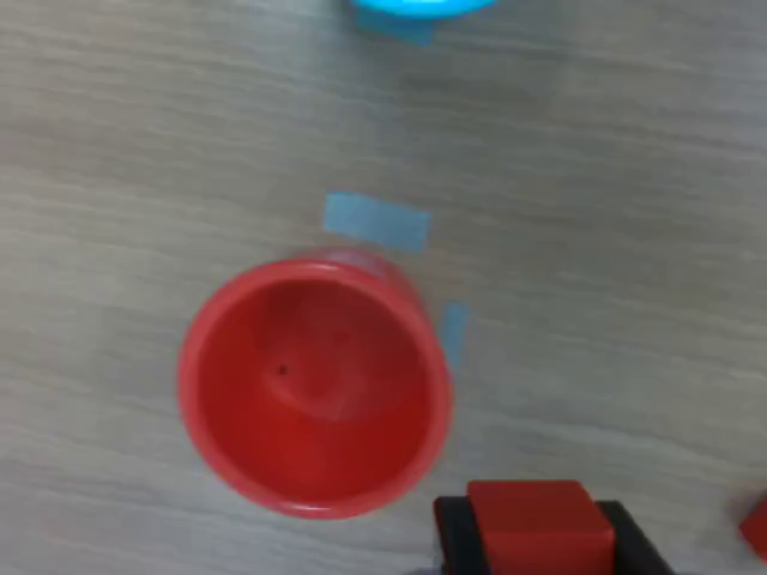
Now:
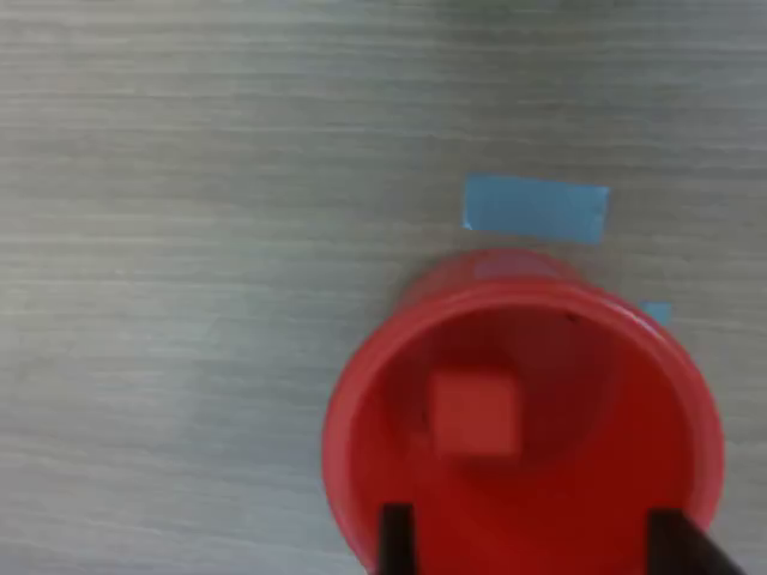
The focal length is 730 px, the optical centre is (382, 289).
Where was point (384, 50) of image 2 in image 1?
[274, 89]
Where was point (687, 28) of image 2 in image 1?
[491, 105]
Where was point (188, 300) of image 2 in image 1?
[107, 257]
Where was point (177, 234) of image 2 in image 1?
[104, 205]
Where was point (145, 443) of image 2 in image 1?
[60, 367]
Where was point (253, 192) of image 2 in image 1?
[166, 180]
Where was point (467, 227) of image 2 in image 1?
[326, 228]
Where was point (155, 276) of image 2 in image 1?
[82, 235]
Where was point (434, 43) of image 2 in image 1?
[311, 90]
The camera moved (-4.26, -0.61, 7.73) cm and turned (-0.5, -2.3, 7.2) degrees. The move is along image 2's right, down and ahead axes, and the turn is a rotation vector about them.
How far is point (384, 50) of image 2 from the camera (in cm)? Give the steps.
Match in image 1: (274, 89)
Lens distortion: small
With the camera's turn undone = (274, 89) rotated by (0.5, 2.3, -7.2) degrees = (279, 97)
Shift in x = 279 - 384 = -105 px
Pixels from centre = 279 - 382 = -103 px
Depth = (focal length · move right - pixels from centre · move ahead) / shift = (730 · (-4.26) - (-103) · 7.73) / (-105) = (-3109.8 - (-796.19)) / (-105) = -2313.61 / (-105) = 22.0 cm
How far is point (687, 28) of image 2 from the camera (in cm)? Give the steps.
Match in image 1: (491, 105)
Lens distortion: small
With the camera's turn undone = (491, 105) rotated by (0.5, 2.3, -7.2) degrees = (497, 83)
Shift in x = 497 - 687 = -190 px
Pixels from centre = 497 - 382 = 115 px
Depth = (focal length · move right - pixels from centre · move ahead) / shift = (730 · (-4.26) - 115 · 7.73) / (-190) = (-3109.8 - 888.95) / (-190) = -3998.75 / (-190) = 21.0 cm
